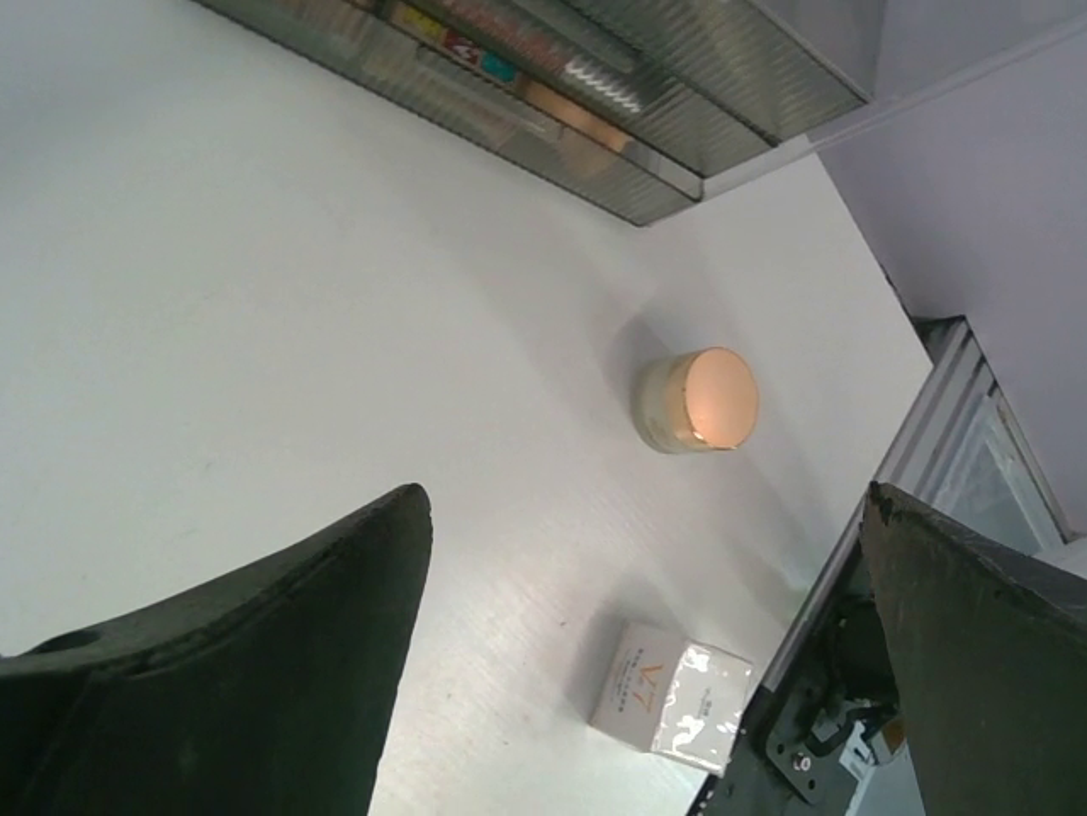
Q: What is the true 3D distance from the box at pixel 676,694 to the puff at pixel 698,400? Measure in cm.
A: ~14.7 cm.
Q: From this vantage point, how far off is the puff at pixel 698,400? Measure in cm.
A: ~38.4 cm.
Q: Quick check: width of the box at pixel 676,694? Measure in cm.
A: ~7.2 cm.
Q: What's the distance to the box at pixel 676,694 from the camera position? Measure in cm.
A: ~35.4 cm.
